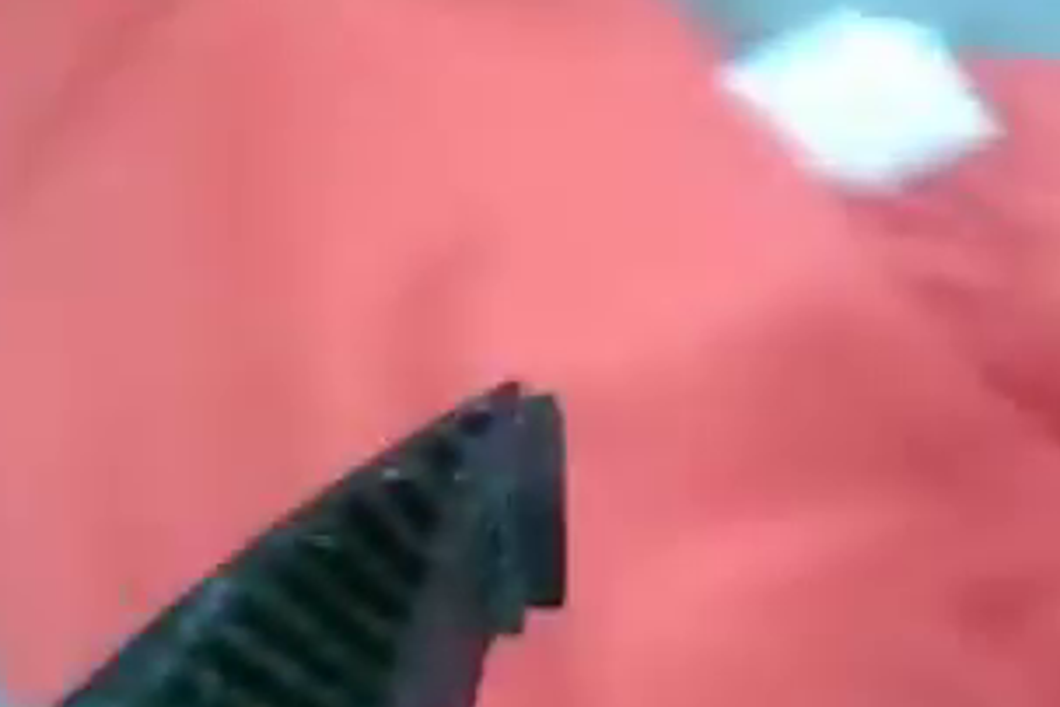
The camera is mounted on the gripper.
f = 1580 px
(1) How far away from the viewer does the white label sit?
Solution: The image puts the white label at a depth of 6.9 inches.
